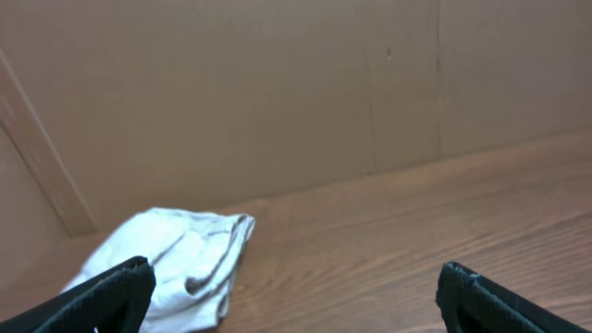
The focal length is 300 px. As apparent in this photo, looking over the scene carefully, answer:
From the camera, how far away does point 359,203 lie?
1.918 feet

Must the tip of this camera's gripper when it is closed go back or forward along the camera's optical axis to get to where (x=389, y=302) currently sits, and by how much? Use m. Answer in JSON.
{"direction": "forward", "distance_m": 0.276}

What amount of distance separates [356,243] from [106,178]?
55.9 centimetres

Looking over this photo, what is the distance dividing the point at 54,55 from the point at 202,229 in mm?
430

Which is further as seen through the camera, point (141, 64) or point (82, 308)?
point (141, 64)

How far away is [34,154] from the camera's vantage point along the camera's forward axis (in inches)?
25.18

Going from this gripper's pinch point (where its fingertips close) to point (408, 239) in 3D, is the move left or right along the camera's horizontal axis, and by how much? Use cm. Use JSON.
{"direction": "right", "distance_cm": 17.4}

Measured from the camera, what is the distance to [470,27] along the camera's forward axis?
573 millimetres

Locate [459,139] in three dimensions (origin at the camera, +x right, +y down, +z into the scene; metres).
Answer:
(0.359, -0.063, 0.662)

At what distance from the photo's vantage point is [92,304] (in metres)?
0.07

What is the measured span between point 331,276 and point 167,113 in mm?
447

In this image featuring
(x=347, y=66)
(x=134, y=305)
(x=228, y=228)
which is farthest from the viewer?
(x=347, y=66)

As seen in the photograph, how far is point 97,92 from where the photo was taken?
58.7 cm

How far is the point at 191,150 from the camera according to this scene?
2.104 ft

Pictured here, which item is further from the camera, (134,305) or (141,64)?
(141,64)

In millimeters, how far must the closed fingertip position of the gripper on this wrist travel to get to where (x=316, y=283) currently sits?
355

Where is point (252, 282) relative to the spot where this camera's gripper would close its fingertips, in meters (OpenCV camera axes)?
(-0.067, 0.140, 0.356)

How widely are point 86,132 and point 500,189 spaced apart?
817 mm

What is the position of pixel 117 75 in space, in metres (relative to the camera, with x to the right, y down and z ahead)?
(-0.348, -0.178, 0.575)

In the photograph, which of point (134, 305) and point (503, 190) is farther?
point (503, 190)

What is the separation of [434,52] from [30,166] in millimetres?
883

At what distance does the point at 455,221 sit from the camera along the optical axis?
1.582 ft

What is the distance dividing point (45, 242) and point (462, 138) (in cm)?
95.9

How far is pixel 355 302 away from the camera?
0.38 meters

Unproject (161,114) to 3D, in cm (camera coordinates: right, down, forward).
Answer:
(-27.7, -10.8, 60.9)

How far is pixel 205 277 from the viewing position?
42.1 centimetres

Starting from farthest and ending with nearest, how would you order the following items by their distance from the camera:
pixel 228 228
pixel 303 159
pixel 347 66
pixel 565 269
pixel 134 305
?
1. pixel 303 159
2. pixel 347 66
3. pixel 228 228
4. pixel 565 269
5. pixel 134 305
